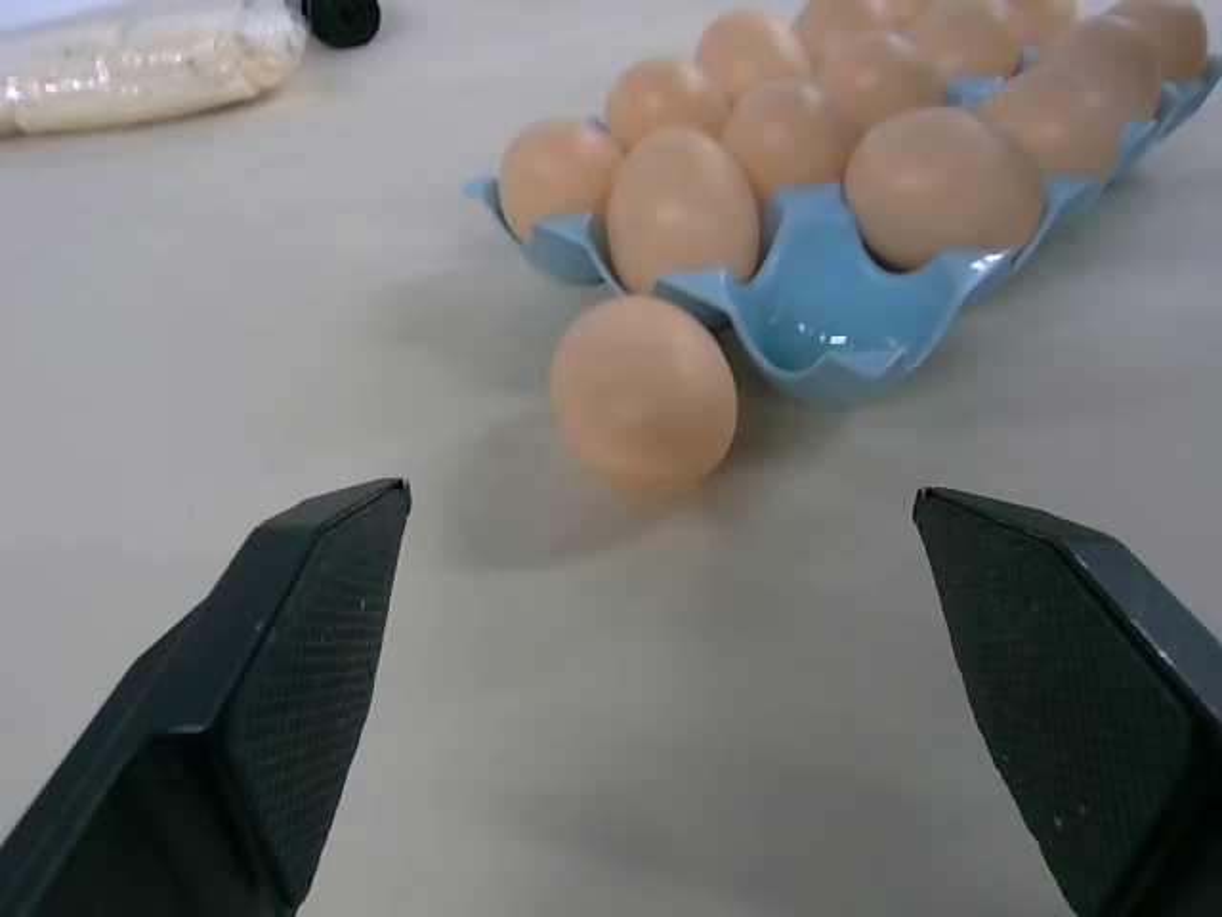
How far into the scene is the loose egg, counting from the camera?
155 millimeters
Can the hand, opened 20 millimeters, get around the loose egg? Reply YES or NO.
NO
